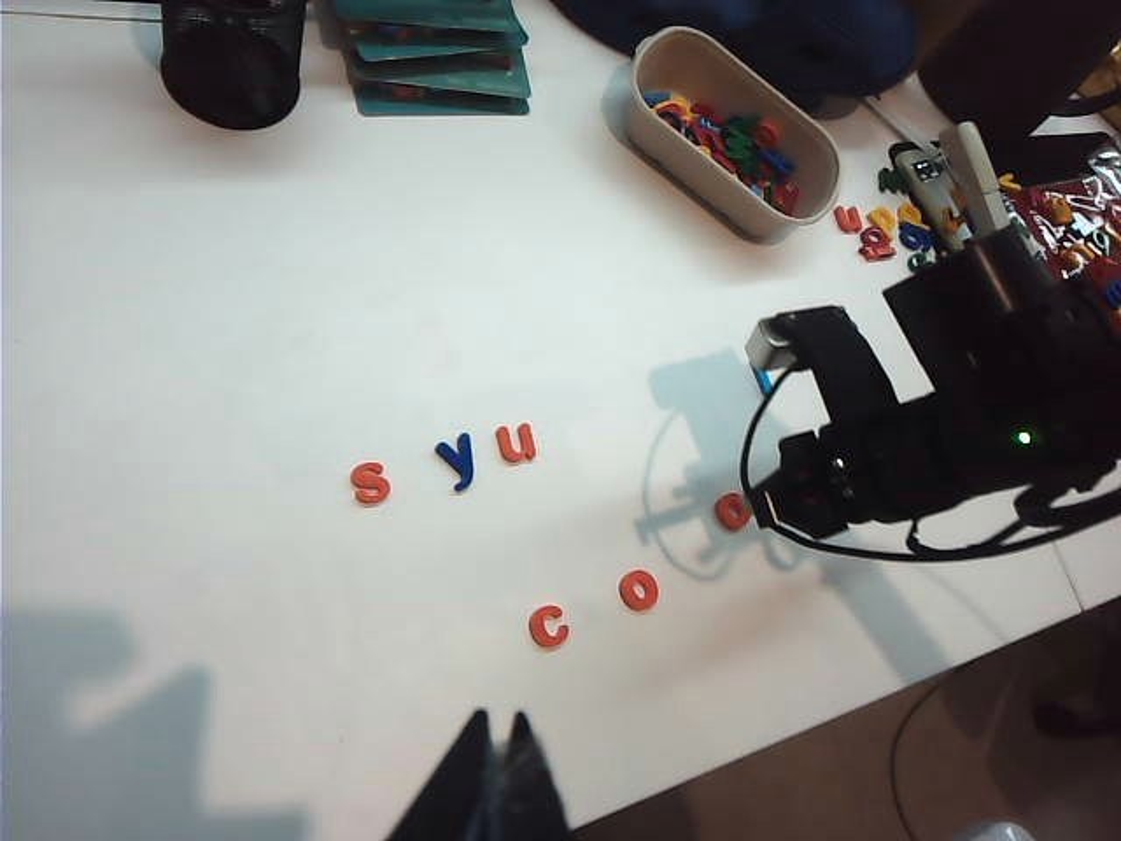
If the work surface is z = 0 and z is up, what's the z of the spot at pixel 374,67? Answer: 0.015 meters
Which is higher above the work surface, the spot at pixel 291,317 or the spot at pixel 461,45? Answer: the spot at pixel 461,45
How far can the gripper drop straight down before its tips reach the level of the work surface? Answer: 0.360 meters
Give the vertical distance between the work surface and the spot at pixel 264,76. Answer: 0.031 meters
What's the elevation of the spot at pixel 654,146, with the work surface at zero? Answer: 0.017 meters
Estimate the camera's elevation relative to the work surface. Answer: 0.458 meters
